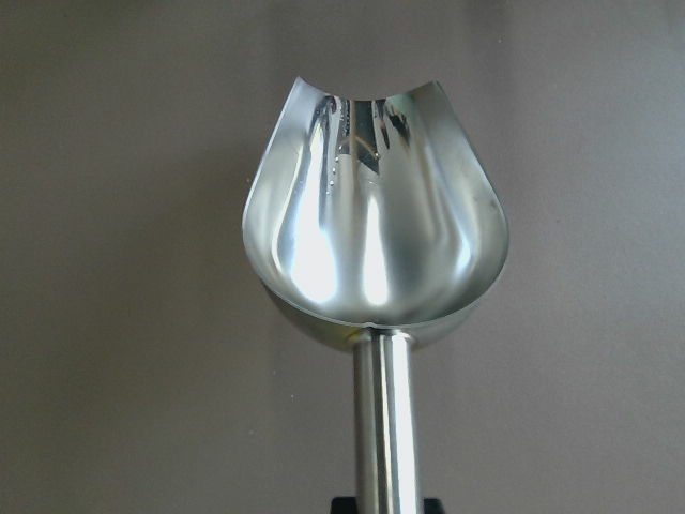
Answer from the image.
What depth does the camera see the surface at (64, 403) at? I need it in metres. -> around 0.266m
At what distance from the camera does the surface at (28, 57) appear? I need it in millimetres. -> around 287mm
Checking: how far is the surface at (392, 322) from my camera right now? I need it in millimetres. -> around 135mm
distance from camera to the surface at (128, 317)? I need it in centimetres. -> around 27.2cm
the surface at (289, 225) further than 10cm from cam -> yes
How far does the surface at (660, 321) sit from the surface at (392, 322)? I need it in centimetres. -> around 21.9cm
